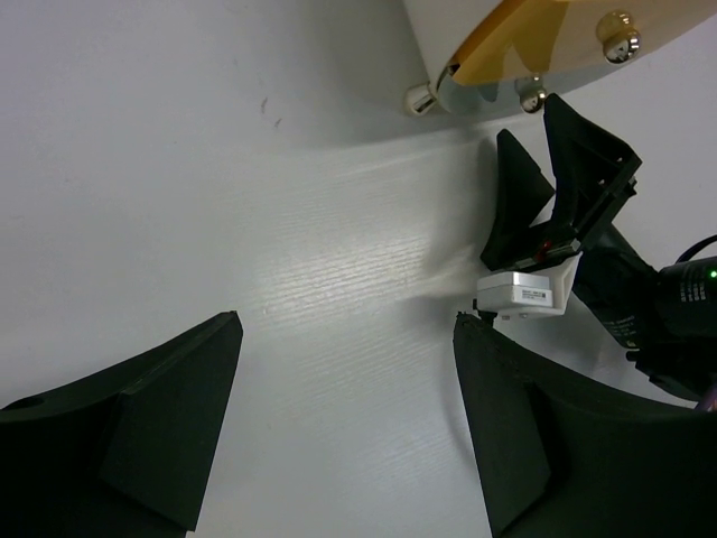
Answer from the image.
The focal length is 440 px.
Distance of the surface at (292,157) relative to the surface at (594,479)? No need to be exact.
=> roughly 31 centimetres
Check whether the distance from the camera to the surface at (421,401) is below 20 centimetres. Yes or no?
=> No
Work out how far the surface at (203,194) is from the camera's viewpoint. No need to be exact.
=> Estimated at 31 centimetres.
